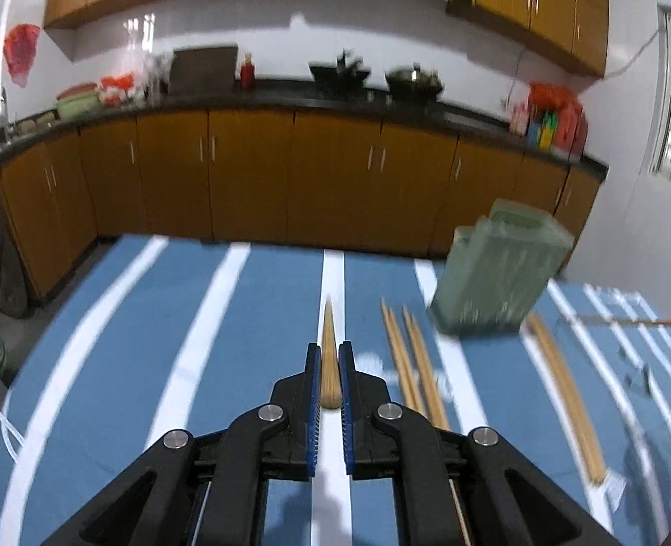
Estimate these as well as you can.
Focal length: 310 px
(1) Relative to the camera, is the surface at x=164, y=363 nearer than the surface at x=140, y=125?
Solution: yes
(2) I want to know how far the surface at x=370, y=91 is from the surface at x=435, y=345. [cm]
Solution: 173.3
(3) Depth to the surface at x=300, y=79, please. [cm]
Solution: 155.4
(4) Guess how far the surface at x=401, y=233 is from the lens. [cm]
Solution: 157.9
